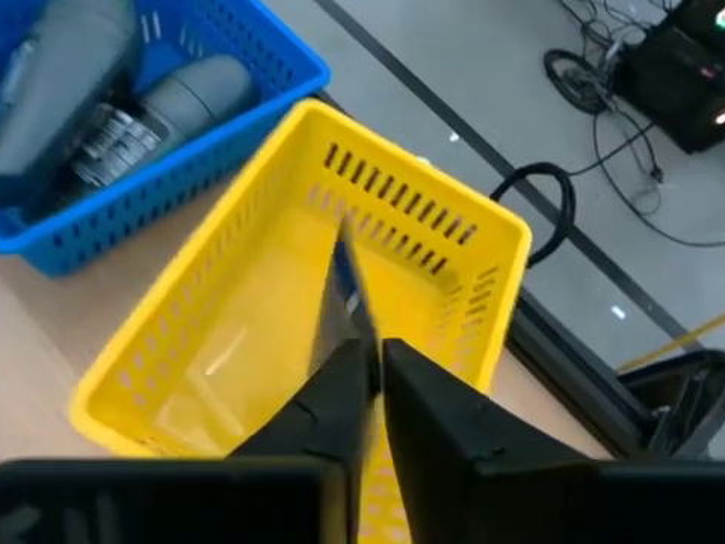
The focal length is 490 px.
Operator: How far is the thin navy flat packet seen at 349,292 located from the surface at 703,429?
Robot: 20.4 cm
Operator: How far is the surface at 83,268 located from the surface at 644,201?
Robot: 192.8 cm
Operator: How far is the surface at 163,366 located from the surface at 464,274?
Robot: 13.9 cm
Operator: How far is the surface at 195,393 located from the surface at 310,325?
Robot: 5.8 cm
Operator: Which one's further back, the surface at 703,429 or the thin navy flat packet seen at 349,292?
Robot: the surface at 703,429
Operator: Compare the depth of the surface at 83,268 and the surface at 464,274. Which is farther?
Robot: the surface at 464,274
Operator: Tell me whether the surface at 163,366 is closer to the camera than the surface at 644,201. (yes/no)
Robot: yes
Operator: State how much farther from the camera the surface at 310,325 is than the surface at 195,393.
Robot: 3.0 cm
